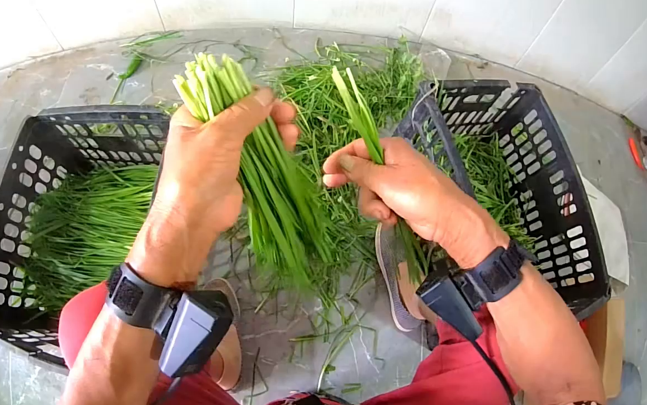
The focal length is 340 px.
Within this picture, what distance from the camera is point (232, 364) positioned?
1.751 feet

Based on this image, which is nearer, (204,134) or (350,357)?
(204,134)

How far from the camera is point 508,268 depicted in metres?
0.238

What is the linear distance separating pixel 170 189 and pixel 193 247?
0.144 feet

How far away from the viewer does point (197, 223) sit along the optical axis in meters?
0.209

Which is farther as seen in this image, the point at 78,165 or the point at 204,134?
the point at 78,165

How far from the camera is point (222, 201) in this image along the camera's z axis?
0.221 meters

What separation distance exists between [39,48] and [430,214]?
129.5cm

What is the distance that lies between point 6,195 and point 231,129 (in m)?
0.565

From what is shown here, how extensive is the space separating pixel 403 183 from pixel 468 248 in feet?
0.243

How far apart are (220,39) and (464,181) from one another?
0.774 metres

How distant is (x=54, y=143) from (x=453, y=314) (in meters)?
0.787

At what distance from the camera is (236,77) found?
22.7 cm

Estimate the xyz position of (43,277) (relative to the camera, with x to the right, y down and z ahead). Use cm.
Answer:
(-57.8, 14.6, 52.2)

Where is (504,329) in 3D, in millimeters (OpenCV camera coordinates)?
(162, 103, 252)

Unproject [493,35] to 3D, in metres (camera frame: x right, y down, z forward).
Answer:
(0.587, -0.560, 0.941)

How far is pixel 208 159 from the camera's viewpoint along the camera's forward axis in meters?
0.198

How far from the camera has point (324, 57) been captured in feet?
2.978

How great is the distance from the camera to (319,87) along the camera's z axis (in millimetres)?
816

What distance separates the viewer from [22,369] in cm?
50.7

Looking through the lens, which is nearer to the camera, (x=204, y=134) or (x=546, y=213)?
(x=204, y=134)
